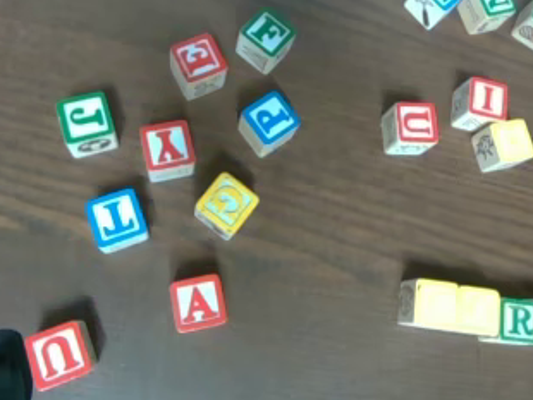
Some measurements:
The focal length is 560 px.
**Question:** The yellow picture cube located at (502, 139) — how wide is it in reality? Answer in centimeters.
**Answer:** 4.0

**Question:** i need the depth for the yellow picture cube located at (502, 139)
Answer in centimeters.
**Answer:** 40.7

